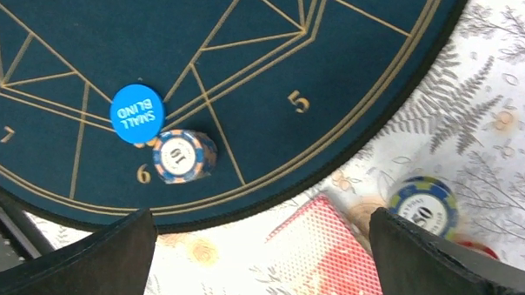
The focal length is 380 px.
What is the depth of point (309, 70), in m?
0.289
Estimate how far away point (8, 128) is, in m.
0.357
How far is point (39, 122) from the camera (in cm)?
34.9
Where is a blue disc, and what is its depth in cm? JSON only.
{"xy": [136, 112], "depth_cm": 31.9}
